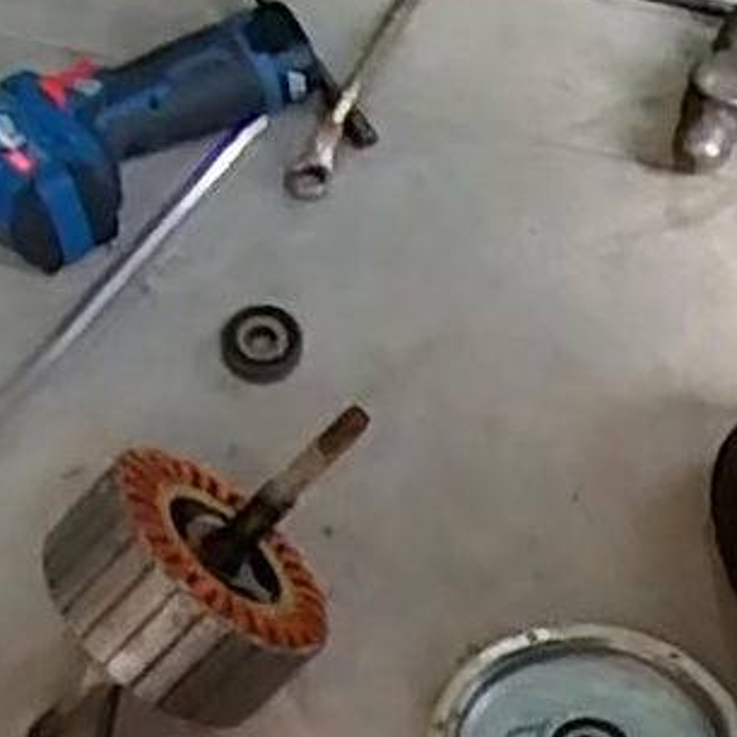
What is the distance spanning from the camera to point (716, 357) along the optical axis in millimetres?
740

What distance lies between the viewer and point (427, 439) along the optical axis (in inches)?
28.52

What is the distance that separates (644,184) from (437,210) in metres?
0.110

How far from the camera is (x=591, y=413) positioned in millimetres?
731

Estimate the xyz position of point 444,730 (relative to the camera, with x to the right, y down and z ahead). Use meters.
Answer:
(0.032, 0.154, 0.627)

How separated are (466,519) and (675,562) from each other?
0.101 m

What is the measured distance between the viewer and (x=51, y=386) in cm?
73.5

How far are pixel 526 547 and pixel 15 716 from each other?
24.2cm

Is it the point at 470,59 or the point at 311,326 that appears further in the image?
the point at 470,59

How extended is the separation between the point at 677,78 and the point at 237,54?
237 mm

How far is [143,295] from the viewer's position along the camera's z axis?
0.762 m

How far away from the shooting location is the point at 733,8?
84.7 centimetres

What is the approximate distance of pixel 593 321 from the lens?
75.2 cm

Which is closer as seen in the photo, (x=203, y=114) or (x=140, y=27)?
(x=203, y=114)

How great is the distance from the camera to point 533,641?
2.168 feet

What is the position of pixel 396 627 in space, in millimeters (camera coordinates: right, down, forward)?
(13, 118, 680)

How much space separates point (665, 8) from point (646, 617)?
0.360 meters

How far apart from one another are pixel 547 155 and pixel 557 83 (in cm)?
4.9

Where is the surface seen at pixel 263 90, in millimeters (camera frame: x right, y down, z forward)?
(-52, -139, 780)

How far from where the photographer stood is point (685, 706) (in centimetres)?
63.3

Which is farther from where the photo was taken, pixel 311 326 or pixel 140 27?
pixel 140 27
